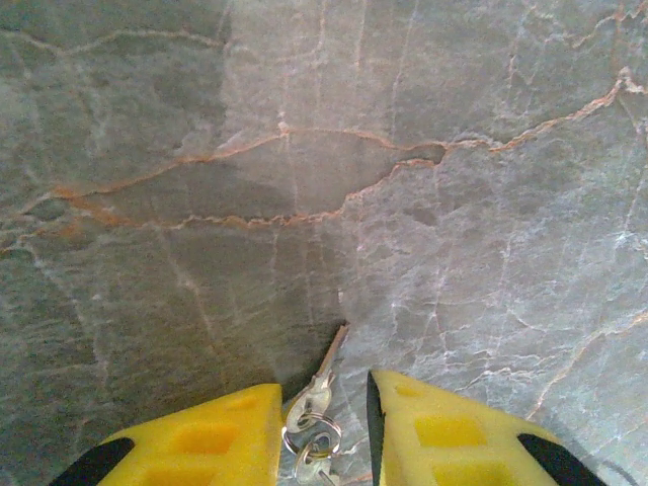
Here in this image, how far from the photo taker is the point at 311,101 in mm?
70

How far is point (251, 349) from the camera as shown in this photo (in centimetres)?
8.7

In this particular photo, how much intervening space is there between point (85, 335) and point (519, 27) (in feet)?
0.34

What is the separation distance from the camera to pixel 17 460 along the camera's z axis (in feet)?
0.25

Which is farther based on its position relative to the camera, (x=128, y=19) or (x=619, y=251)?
(x=619, y=251)

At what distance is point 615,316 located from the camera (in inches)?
5.82

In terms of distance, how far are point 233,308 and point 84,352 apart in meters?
0.03

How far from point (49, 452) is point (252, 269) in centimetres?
5.4

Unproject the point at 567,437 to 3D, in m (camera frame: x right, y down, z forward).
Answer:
(0.111, 0.087, 0.176)

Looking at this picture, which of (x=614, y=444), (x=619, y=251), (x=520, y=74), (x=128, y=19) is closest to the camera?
(x=128, y=19)

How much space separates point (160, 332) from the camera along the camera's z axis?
0.252 feet

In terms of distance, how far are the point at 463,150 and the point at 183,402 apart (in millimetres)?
82

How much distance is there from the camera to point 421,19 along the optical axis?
72 mm

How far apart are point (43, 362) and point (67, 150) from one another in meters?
0.04

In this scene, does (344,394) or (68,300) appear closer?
(68,300)

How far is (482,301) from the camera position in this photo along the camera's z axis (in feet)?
0.37

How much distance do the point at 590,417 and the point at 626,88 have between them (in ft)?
0.48

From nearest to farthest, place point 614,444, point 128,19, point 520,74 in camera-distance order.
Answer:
1. point 128,19
2. point 520,74
3. point 614,444

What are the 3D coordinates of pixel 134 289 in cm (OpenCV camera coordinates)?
(-3.3, 0.8, 7.1)

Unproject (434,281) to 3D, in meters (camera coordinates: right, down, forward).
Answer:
(0.030, 0.010, 0.102)

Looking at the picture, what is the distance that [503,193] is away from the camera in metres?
0.10

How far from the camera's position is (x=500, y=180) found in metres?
0.10

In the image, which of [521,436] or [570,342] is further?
[570,342]
